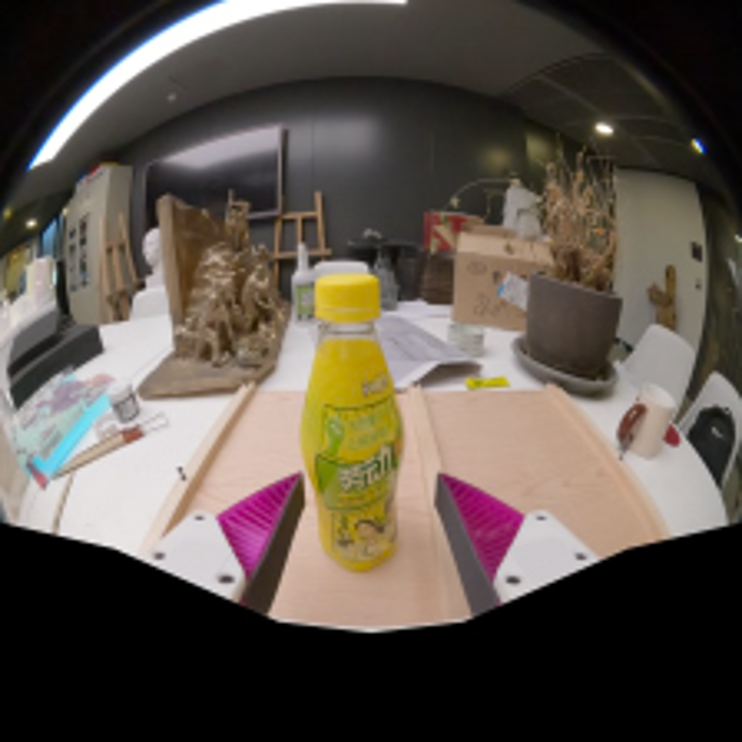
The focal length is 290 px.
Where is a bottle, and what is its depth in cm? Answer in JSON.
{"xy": [352, 425], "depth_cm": 14.2}
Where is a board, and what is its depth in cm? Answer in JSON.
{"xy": [548, 465], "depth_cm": 30.7}
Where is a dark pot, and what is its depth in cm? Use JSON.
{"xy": [571, 326], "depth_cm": 43.4}
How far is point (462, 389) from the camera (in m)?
0.490
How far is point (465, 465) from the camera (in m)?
0.322
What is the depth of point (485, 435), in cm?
37.0
